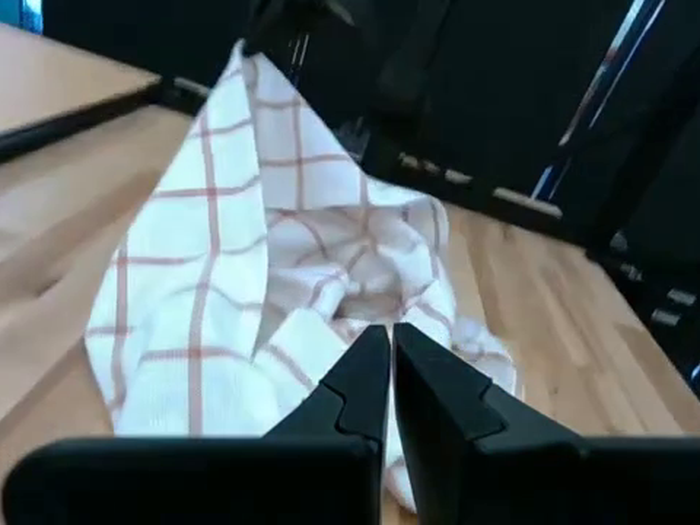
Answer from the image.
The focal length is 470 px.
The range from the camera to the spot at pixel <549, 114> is 1.031 m.
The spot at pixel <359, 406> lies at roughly 0.066 m from the camera.
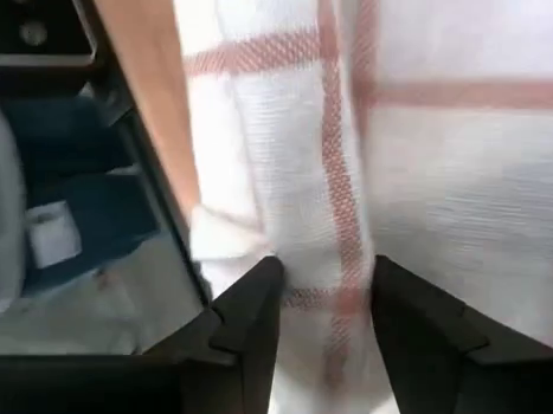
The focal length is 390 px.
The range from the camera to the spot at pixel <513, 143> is 0.092 m.
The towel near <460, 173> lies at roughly 0.099 m from the camera.
